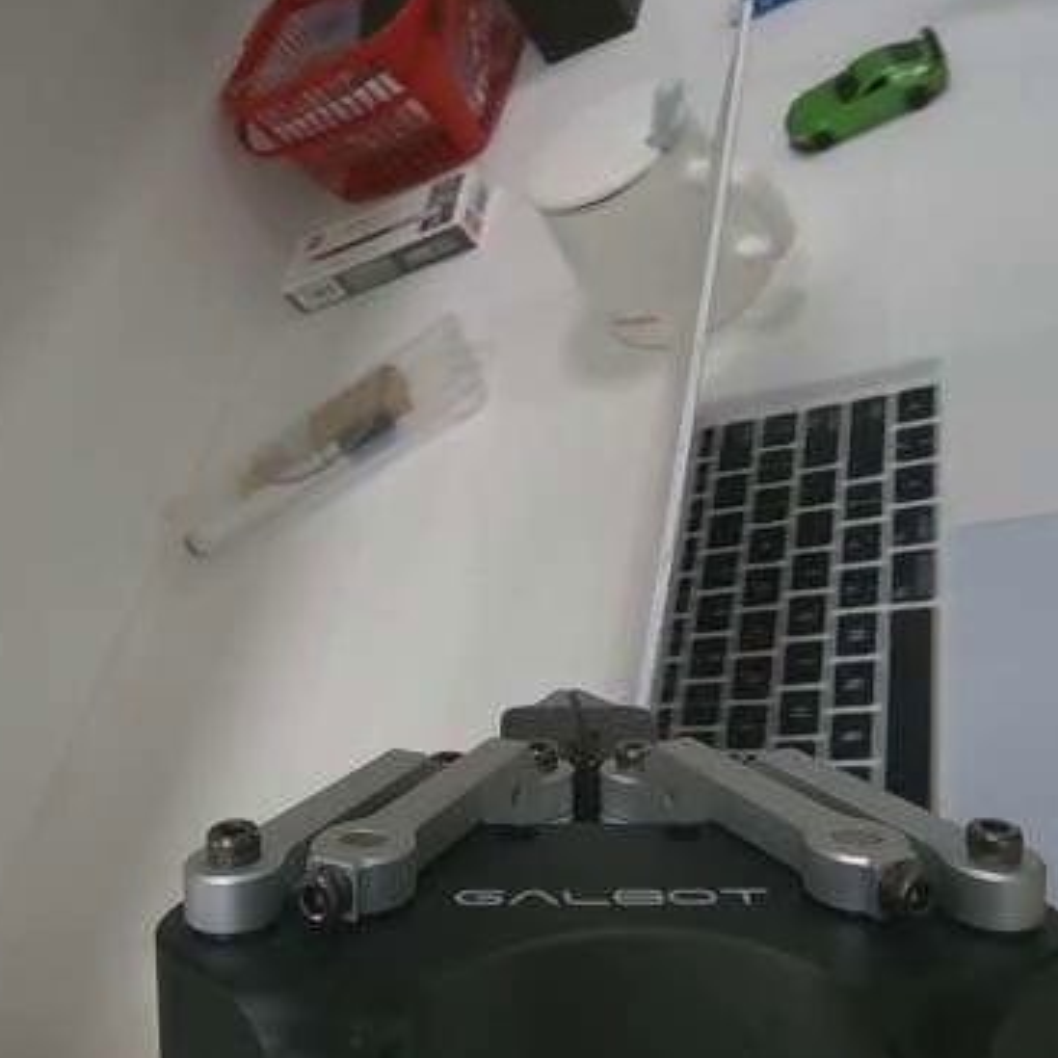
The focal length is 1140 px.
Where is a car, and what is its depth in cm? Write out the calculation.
Location: (888, 85)
Edge pixels: (786, 127), (942, 59)
Size in the image = √((942 − 786)² + (127 − 59)²) = 170 px
True size ≈ 7.9 cm
Distance from the camera = focal length × true size / size in the image = 1140 × 7.9 / 170 = 53.0 cm
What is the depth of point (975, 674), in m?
0.362
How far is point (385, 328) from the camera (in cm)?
70.6
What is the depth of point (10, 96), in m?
0.656
